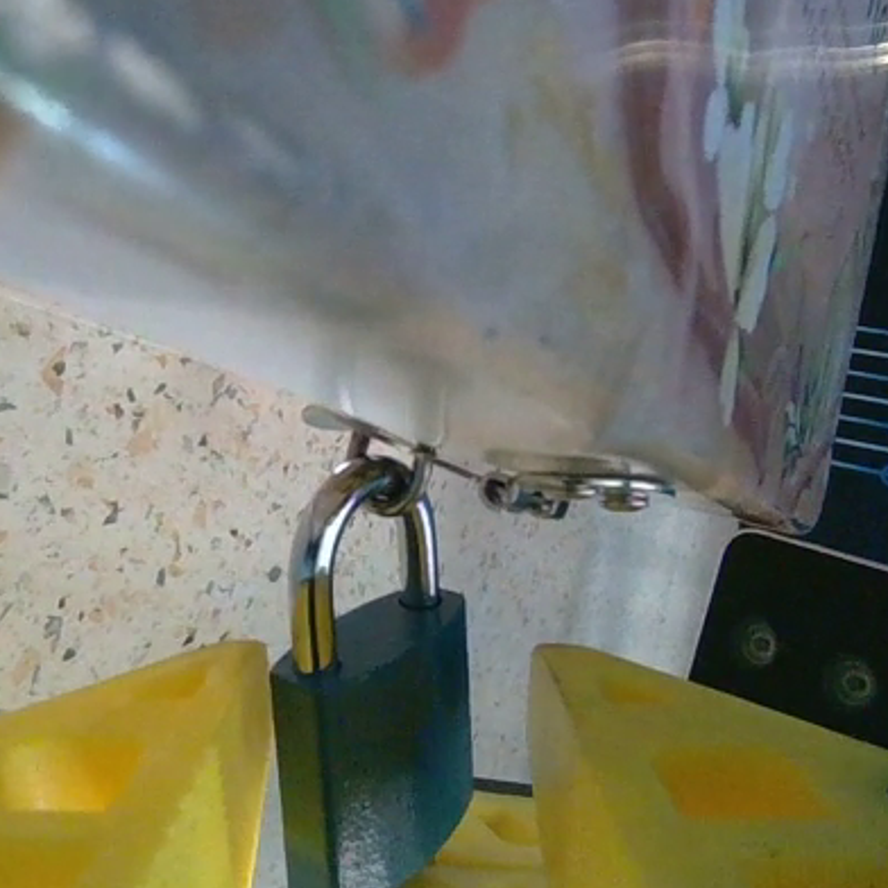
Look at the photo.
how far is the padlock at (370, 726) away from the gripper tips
5 mm, roughly.
